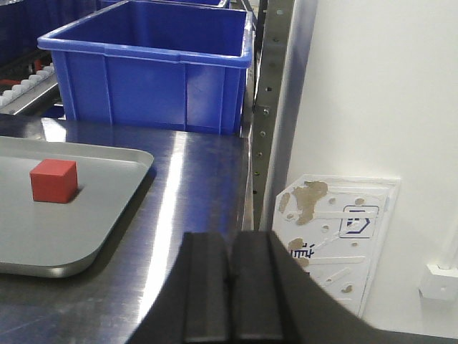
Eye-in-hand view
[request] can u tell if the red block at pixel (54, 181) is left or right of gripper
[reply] left
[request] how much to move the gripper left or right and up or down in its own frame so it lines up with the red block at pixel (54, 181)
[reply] left by 17.9cm, down by 8.0cm
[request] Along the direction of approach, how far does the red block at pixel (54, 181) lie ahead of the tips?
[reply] 23.1cm
